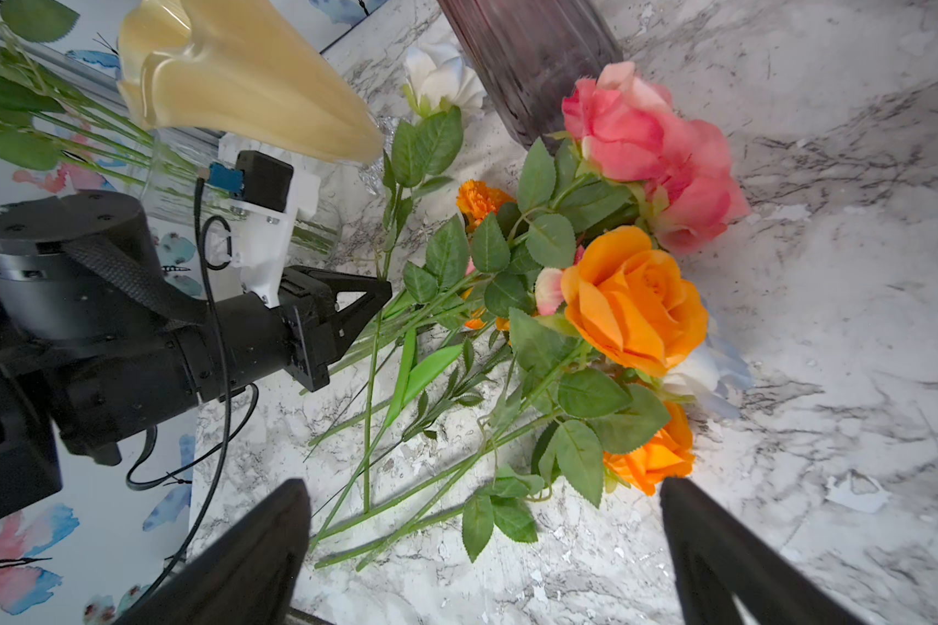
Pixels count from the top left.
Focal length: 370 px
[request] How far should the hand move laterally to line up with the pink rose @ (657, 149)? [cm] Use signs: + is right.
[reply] +10.1
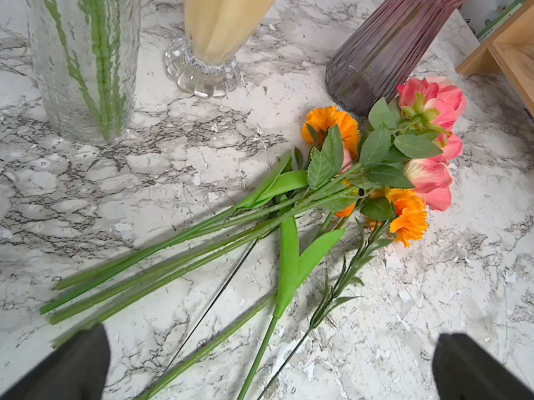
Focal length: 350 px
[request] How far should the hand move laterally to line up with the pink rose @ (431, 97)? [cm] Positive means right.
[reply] +19.5
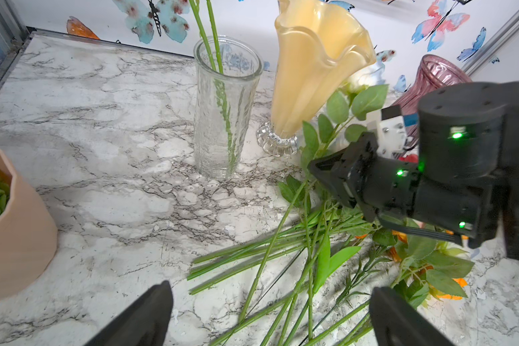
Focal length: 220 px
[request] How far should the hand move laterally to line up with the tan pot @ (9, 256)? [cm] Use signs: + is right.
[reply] -24.1
